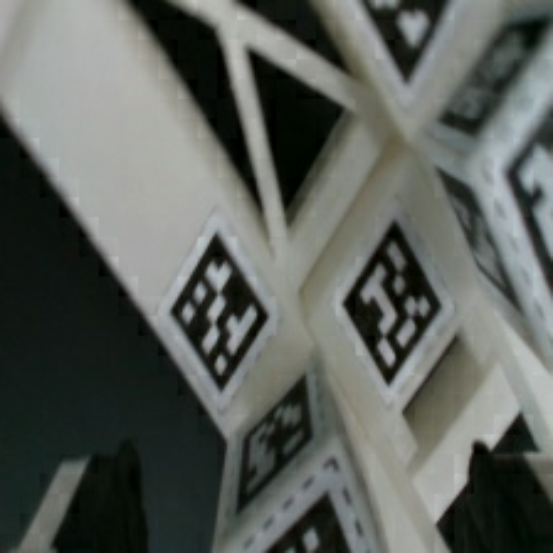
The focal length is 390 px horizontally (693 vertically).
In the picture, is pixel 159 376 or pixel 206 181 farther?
pixel 159 376

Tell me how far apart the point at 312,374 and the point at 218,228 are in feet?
0.113

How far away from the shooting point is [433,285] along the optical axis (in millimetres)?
111

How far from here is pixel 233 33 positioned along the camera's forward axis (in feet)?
0.358

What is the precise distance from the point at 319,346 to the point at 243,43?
53mm

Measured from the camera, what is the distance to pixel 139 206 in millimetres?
107

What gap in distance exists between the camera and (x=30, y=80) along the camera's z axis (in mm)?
101

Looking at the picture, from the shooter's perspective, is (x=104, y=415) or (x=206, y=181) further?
(x=104, y=415)

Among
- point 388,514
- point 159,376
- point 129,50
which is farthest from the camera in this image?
point 159,376

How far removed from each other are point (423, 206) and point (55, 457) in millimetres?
209

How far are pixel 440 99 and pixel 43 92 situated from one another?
103 mm

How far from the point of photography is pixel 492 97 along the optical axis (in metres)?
0.081

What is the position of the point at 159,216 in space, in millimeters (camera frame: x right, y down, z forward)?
(-33, -9, 107)

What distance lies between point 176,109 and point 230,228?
0.075 feet

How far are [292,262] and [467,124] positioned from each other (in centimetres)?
5.3

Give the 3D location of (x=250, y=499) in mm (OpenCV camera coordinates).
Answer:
(-7, 29, 90)

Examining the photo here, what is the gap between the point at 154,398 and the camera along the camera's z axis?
0.701ft

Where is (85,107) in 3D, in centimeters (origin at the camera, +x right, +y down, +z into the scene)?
(-5.1, -2.4, 10.3)

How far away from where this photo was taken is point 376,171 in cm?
11.3

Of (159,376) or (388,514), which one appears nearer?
(388,514)

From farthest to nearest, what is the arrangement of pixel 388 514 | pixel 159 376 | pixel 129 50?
pixel 159 376 > pixel 388 514 > pixel 129 50

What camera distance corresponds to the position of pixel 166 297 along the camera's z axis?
11.1 cm

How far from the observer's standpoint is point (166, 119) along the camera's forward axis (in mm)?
104
